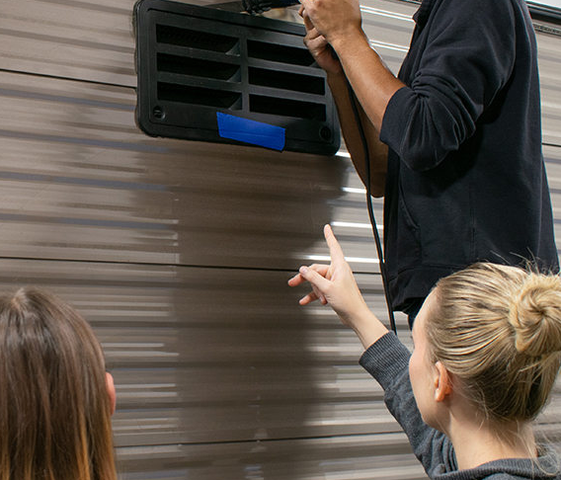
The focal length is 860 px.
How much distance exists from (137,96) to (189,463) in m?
0.88

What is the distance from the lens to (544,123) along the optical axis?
286 centimetres

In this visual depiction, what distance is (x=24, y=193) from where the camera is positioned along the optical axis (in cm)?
186

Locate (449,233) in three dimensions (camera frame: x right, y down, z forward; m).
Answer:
(0.36, -0.02, 1.89)

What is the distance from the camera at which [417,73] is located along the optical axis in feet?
6.42

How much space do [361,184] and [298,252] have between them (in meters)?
0.31

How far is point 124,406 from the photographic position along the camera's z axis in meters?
1.95

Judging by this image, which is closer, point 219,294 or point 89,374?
point 89,374

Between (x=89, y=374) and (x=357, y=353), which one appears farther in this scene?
(x=357, y=353)

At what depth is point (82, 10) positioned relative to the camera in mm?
1968

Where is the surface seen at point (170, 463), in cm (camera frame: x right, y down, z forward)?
(-26, 51, 200)

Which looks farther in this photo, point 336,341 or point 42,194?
point 336,341

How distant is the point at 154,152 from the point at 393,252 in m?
0.61

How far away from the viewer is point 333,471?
2.28m

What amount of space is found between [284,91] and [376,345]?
2.50 feet

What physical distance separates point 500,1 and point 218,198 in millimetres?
792

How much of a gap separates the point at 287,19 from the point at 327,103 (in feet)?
0.83

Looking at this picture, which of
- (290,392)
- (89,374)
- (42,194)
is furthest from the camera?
(290,392)

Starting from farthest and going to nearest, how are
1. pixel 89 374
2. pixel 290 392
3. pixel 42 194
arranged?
pixel 290 392, pixel 42 194, pixel 89 374

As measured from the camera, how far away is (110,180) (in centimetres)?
198

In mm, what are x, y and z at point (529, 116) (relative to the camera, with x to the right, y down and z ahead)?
(549, -276, 1963)

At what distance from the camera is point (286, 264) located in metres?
2.25

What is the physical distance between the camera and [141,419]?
197cm
